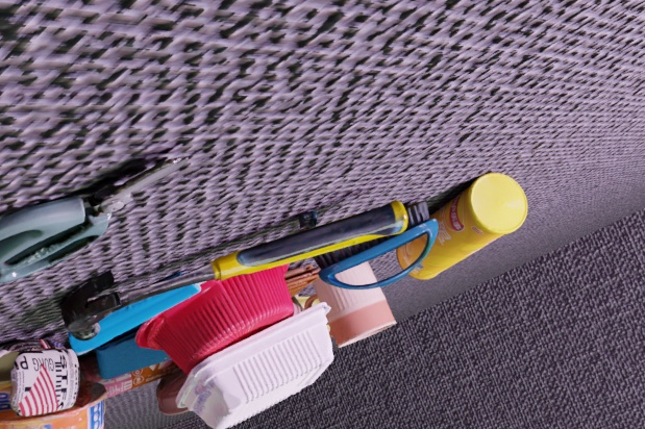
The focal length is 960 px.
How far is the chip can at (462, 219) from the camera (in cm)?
116.0
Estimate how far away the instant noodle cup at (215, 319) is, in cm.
101.8
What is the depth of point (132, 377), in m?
1.188
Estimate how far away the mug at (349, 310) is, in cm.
127.4
